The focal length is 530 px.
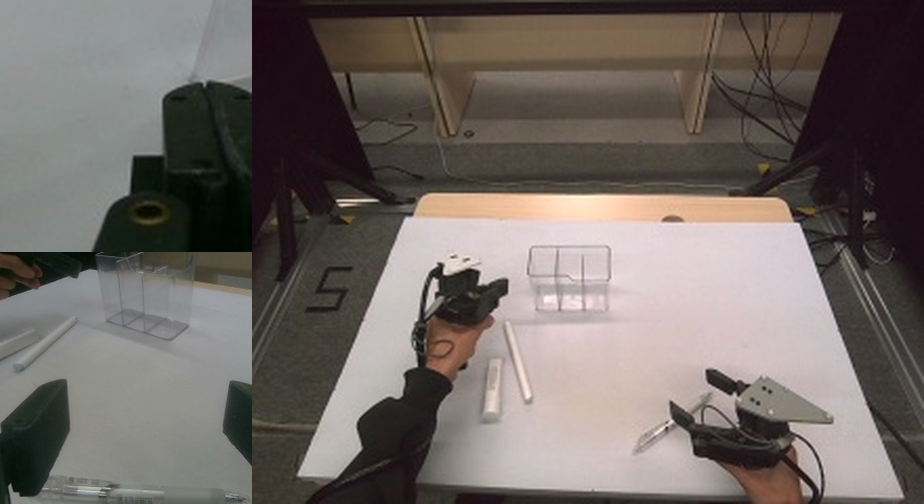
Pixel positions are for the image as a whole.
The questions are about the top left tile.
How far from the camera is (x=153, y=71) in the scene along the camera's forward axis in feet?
0.706

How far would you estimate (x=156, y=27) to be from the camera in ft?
0.753

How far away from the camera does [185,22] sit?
23.3 centimetres

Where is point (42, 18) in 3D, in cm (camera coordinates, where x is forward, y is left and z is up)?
(22.6, 3.5, 4.7)

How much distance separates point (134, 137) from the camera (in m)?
0.196

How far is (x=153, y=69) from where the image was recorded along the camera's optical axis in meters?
0.216

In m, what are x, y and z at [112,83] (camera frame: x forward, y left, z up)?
(0.209, 0.005, 0.017)

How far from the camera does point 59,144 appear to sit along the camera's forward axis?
19.1cm

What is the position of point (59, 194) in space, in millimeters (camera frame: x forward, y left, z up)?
(180, 22, -23)

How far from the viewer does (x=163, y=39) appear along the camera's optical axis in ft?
0.742

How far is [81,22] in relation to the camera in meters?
0.226

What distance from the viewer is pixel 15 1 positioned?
9.04 inches
